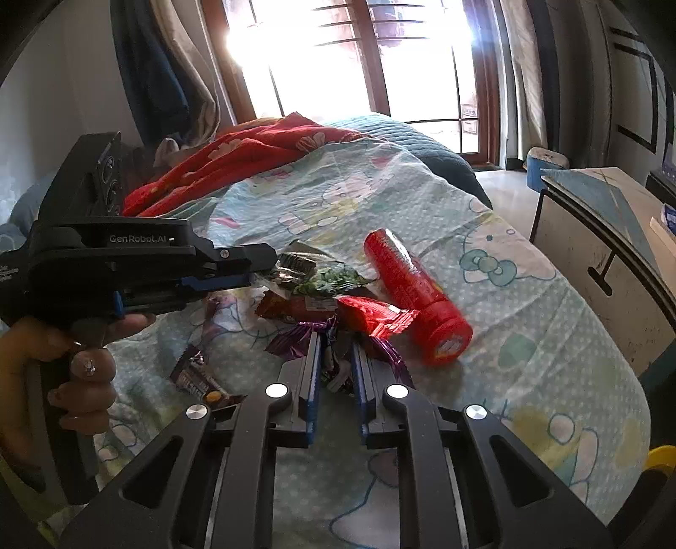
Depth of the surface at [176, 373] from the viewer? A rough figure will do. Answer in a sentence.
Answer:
The depth of the surface at [176, 373] is 15 centimetres.
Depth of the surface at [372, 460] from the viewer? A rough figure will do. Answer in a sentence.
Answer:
The range from the camera to the surface at [372, 460] is 10 centimetres.
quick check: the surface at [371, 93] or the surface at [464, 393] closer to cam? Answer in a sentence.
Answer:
Depth-wise, of the surface at [371, 93] and the surface at [464, 393], the nearer is the surface at [464, 393].
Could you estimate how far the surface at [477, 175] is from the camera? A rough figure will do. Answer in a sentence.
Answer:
The distance between the lens and the surface at [477, 175] is 150 centimetres.
